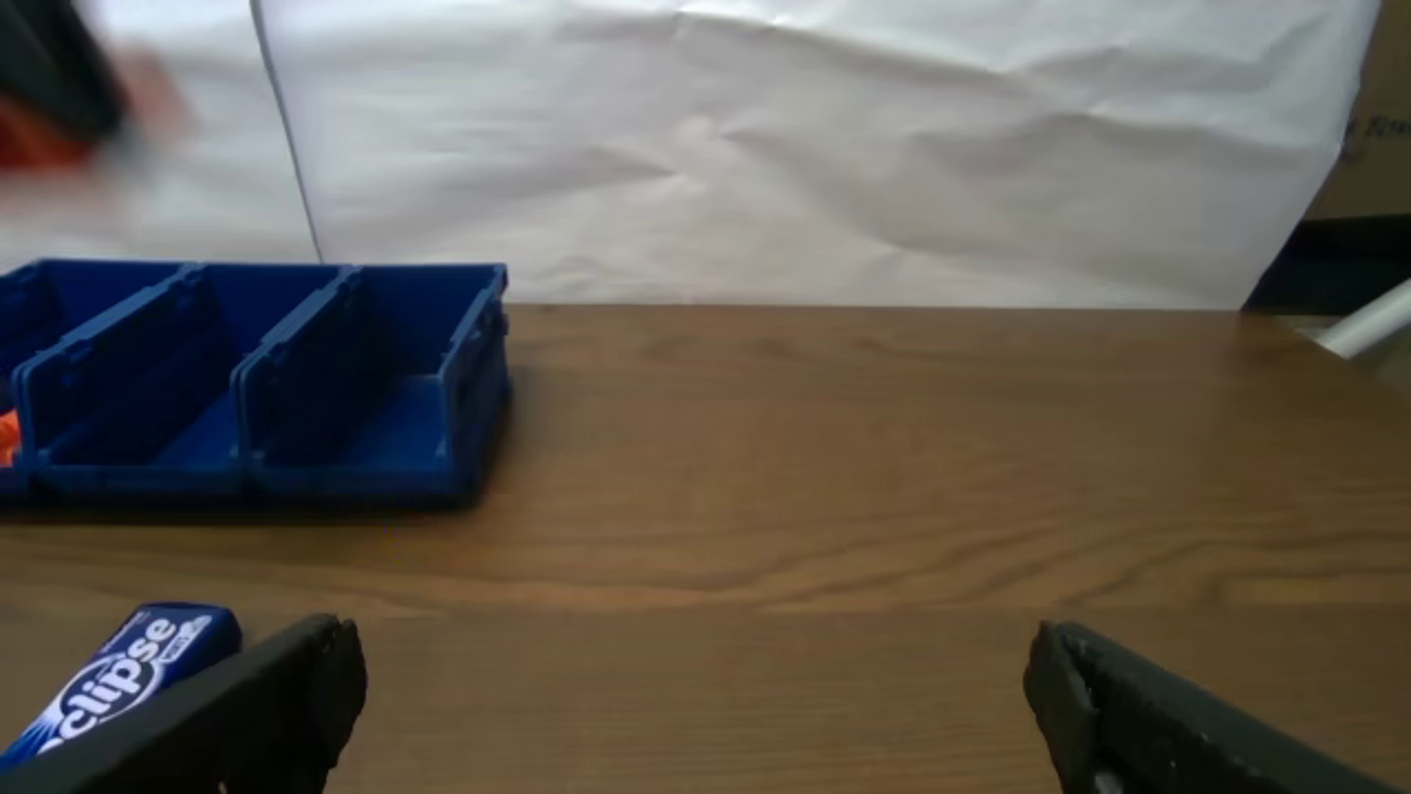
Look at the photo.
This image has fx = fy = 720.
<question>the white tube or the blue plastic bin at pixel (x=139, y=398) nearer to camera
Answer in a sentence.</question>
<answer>Checking the white tube against the blue plastic bin at pixel (x=139, y=398), the one with less depth is the blue plastic bin.</answer>
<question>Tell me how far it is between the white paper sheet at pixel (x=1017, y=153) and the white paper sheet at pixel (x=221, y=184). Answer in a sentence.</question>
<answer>The distance separating the white paper sheet at pixel (x=1017, y=153) and the white paper sheet at pixel (x=221, y=184) is roughly 60.2 cm.</answer>
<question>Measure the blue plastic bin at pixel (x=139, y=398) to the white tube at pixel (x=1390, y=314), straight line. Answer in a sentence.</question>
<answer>The blue plastic bin at pixel (x=139, y=398) and the white tube at pixel (x=1390, y=314) sit about 105.6 cm from each other.</answer>
